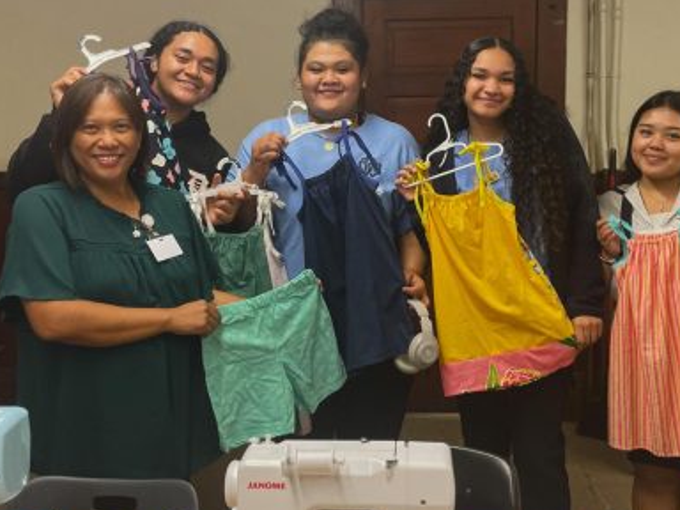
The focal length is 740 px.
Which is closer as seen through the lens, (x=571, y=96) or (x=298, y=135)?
(x=298, y=135)

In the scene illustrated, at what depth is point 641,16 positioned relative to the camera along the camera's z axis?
3441 mm

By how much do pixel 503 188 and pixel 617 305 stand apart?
17.2 inches

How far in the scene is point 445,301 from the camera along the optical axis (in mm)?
2012

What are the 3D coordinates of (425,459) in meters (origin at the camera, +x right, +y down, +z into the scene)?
(0.13, 0.30, 1.11)

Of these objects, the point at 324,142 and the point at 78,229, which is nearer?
the point at 78,229

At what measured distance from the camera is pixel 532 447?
2075mm

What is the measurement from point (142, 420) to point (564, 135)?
52.0 inches

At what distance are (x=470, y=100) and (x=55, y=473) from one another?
1.39 meters

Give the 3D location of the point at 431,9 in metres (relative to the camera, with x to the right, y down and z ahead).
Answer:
(0.44, -1.17, 3.50)

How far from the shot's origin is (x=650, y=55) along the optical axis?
11.4 ft

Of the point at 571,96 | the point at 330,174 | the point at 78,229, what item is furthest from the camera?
the point at 571,96

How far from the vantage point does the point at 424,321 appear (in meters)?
1.98

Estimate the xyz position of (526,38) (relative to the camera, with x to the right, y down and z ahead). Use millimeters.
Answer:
(898, -1043, 3498)

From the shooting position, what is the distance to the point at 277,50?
3.63 m

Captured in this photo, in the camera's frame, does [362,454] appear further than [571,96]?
No

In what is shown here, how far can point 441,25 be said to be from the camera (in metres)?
3.51

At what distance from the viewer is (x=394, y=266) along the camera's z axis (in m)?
1.95

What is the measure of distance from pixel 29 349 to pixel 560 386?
1377 millimetres

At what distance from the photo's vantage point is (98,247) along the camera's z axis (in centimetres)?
166

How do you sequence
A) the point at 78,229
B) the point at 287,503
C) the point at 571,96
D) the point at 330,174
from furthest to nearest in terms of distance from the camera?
the point at 571,96
the point at 330,174
the point at 78,229
the point at 287,503

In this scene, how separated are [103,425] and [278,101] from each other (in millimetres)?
2296

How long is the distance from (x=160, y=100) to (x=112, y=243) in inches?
22.0
